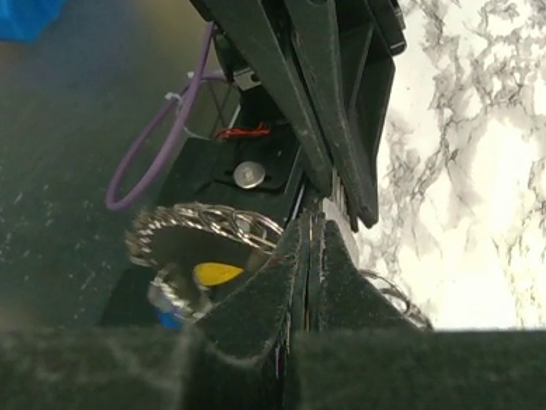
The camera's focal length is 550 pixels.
Taking depth into account, the point at <265, 237> and the point at <477, 98> are 43 cm apart.
The distance from the camera to the point at <531, 35> comes out to 57 cm.
From the viewpoint of this photo, the point at <270, 127> is 54 cm away.
Checking the point at <303, 83> against the point at <235, 127>, the one with less depth is the point at <303, 83>.
The point at <477, 98> is farther from the camera than the point at <265, 237> by 36 cm.
The point at <374, 56> appears at a camera distance of 22 cm.
